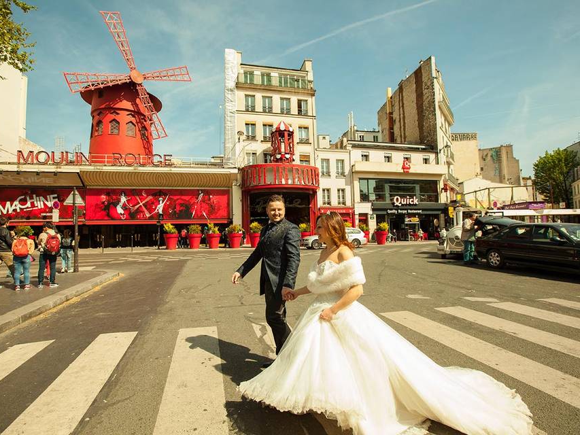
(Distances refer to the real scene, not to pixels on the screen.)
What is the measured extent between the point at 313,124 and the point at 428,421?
3288cm

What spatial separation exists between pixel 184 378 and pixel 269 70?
34.5 metres

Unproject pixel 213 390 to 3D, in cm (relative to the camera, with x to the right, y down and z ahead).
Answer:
(-67, 150, 286)

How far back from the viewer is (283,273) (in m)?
3.39

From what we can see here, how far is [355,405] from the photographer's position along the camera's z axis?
212 cm

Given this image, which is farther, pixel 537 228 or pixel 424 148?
pixel 424 148

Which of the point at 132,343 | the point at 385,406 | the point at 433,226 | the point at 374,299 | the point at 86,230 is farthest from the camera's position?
the point at 433,226

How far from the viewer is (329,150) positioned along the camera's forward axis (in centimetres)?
3373

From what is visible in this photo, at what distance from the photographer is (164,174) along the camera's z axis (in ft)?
90.2

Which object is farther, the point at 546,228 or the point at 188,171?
the point at 188,171

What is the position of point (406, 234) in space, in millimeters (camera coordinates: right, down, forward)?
(12038, 1713, 34276)

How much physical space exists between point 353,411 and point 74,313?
5.72 metres

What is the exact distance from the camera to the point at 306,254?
1810 cm

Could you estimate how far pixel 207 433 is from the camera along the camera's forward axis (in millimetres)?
2243

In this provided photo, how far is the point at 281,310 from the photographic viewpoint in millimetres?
3339

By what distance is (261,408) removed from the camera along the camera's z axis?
259 cm

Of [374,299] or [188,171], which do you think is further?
[188,171]

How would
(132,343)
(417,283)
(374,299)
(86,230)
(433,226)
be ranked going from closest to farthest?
1. (132,343)
2. (374,299)
3. (417,283)
4. (86,230)
5. (433,226)

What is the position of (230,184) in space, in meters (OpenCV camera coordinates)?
(-5.39, -2.96, 29.68)

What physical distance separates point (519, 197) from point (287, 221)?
7006 centimetres

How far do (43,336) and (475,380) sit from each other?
17.4 feet

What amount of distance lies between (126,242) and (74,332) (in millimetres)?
26244

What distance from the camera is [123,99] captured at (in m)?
29.7
